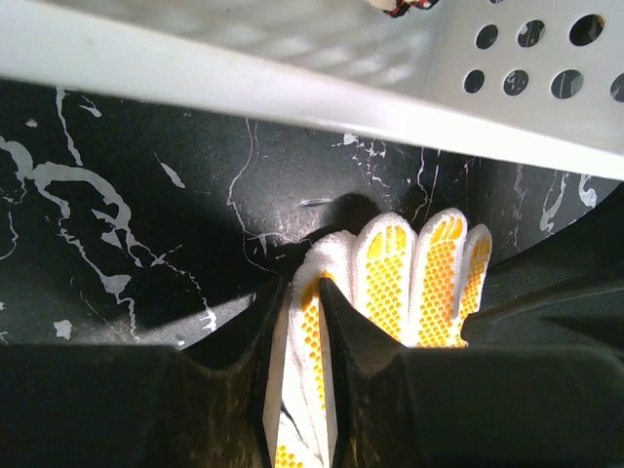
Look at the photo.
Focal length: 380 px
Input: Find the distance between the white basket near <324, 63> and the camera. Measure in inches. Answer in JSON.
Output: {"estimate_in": 5.0}
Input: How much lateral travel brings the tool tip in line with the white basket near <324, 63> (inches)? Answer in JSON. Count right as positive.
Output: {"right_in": 0.3}
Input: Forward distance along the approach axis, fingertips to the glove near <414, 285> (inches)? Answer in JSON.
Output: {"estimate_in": 0.6}
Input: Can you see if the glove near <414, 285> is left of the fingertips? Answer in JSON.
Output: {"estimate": false}
